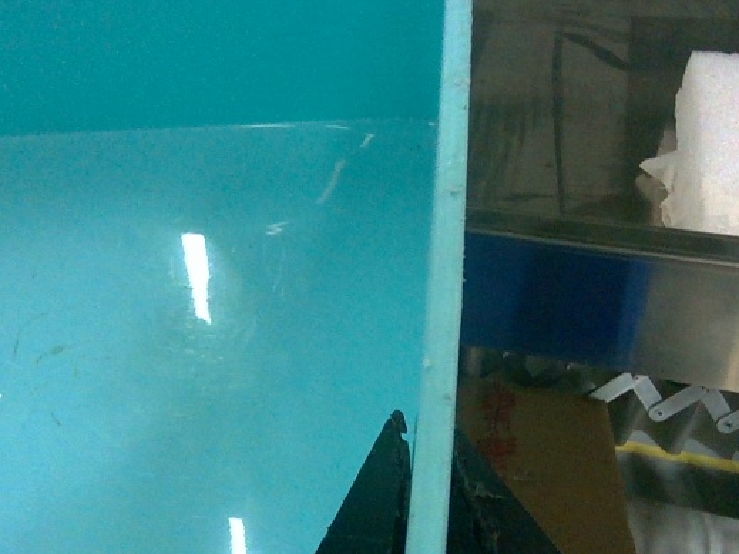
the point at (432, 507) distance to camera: 7.2 centimetres
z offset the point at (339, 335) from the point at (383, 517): 9.7 centimetres
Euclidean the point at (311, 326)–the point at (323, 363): 1.2 centimetres
